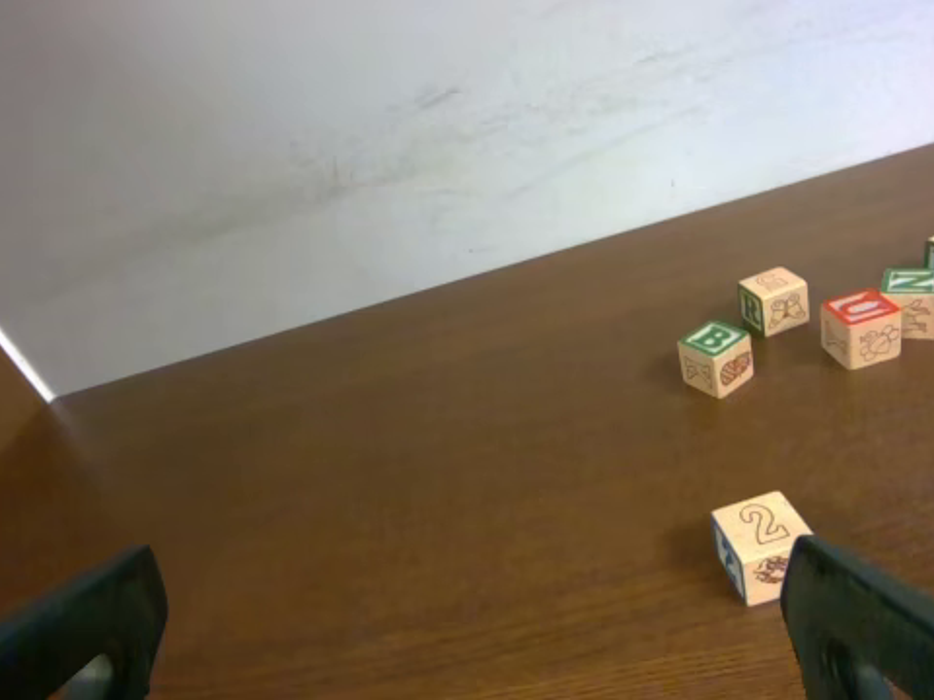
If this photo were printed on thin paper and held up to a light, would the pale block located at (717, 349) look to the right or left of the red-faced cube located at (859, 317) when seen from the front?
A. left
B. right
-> A
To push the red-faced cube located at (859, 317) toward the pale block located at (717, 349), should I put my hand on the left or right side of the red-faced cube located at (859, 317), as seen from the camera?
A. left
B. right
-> B
